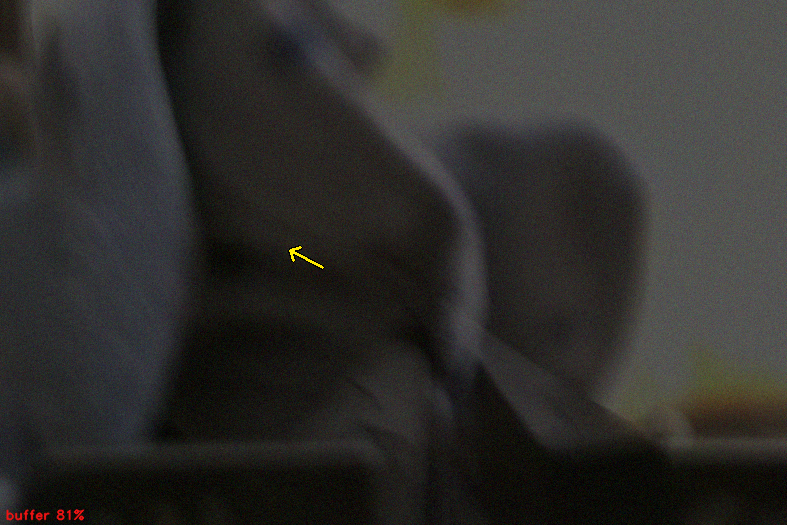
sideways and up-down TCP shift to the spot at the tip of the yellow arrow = 3.9 centimetres left and 1.7 centimetres up
